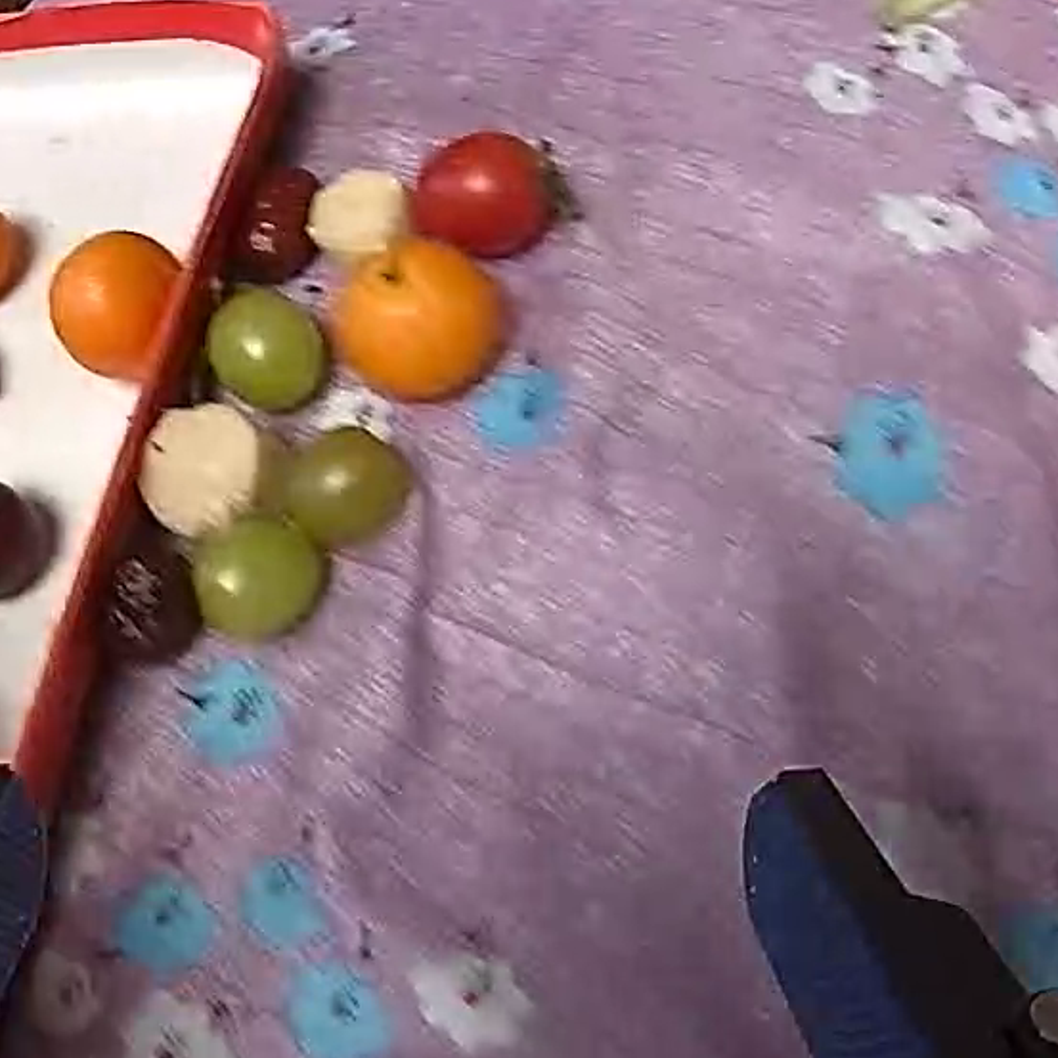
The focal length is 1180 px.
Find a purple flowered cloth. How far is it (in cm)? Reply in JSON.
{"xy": [1030, 421], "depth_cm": 22.2}
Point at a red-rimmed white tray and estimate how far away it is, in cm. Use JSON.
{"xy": [85, 119], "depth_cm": 34.4}
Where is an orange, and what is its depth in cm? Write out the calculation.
Position in the image: (414, 318)
Opposite edges: (358, 267), (479, 374)
Apparent span = √((479 − 358)² + (374 − 267)²) = 162 px
Actual span ≈ 3.5 cm
Distance from the camera = focal length × actual span / apparent span = 1180 × 3.5 / 162 = 25.5 cm
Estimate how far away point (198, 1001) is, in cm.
21.2
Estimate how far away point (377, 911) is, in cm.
21.1
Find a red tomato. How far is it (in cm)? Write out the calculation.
Position in the image: (488, 188)
Opposite edges: (422, 168), (553, 217)
Apparent span = √((553 − 422)² + (217 − 168)²) = 140 px
Actual span ≈ 3.3 cm
Distance from the camera = focal length × actual span / apparent span = 1180 × 3.3 / 140 = 27.8 cm
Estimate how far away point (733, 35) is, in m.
0.30
